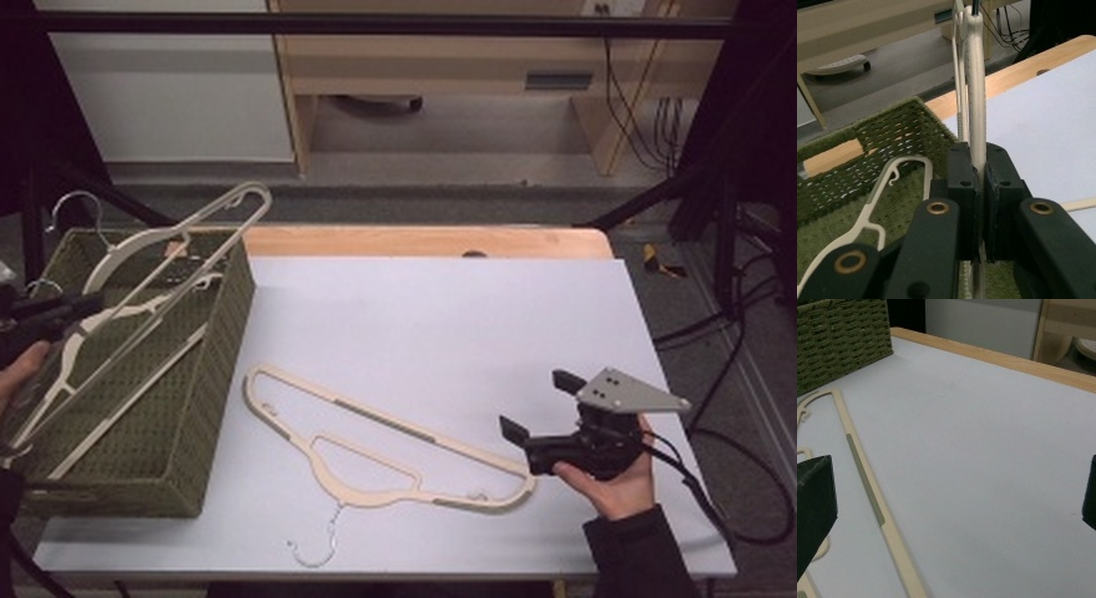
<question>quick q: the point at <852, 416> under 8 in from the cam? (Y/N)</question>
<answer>N</answer>
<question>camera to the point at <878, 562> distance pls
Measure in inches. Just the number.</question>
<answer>8.4</answer>
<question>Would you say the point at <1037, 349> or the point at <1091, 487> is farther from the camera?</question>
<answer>point at <1037, 349></answer>
